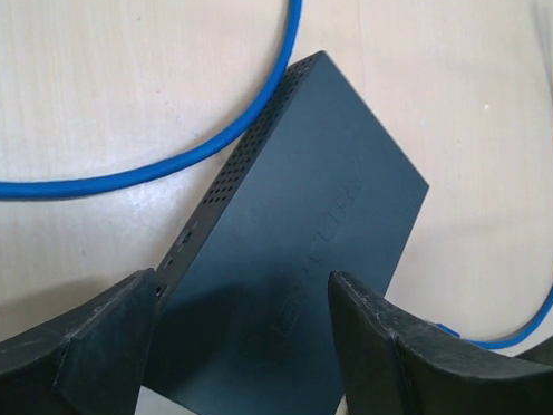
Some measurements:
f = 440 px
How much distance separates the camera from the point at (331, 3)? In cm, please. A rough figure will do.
24 cm

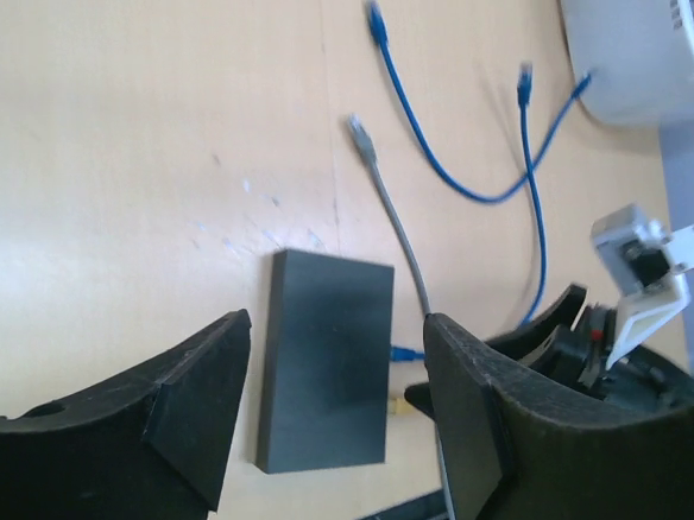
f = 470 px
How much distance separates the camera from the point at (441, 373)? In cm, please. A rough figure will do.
12 cm

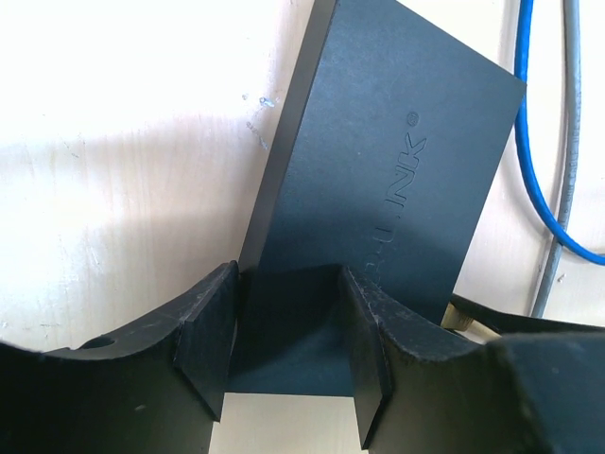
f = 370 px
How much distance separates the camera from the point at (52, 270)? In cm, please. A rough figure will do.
13 cm

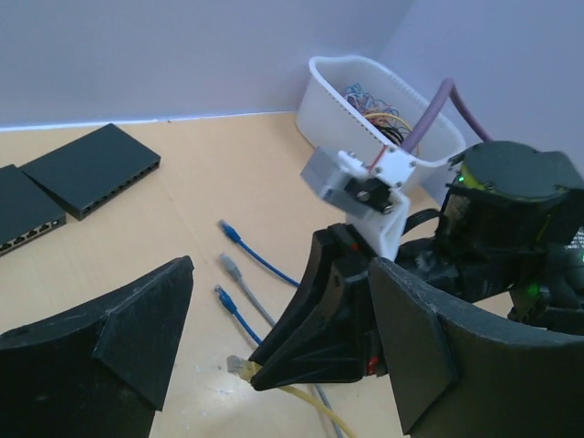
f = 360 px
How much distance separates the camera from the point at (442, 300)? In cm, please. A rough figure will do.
9 cm

